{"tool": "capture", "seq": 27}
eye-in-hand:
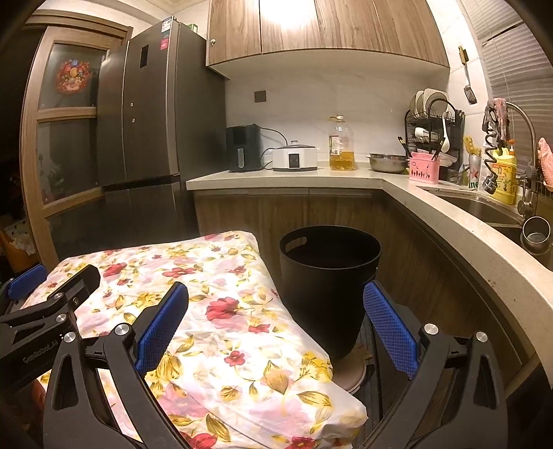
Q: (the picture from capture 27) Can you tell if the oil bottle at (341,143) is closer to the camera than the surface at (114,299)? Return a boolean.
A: False
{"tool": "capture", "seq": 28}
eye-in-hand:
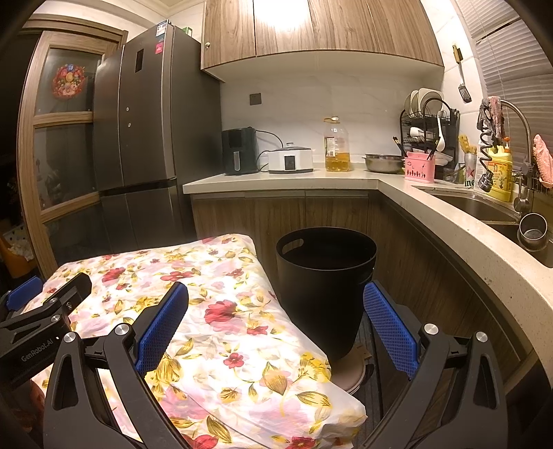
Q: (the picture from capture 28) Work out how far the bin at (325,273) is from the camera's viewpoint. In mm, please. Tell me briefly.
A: Roughly 353 mm.
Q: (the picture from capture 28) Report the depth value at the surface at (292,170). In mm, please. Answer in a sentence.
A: I'd estimate 1165 mm.
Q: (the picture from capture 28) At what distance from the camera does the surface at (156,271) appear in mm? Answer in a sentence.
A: The depth is 497 mm.
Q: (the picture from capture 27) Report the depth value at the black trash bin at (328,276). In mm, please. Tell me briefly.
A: Around 352 mm.
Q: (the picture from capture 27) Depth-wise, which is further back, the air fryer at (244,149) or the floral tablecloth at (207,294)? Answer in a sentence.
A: It would be the air fryer.
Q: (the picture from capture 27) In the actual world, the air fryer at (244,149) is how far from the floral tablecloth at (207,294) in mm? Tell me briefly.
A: ~1042 mm
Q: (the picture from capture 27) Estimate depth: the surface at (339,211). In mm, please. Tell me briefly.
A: Close to 958 mm.
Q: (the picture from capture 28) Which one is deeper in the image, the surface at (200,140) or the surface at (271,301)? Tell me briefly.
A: Looks like the surface at (200,140).
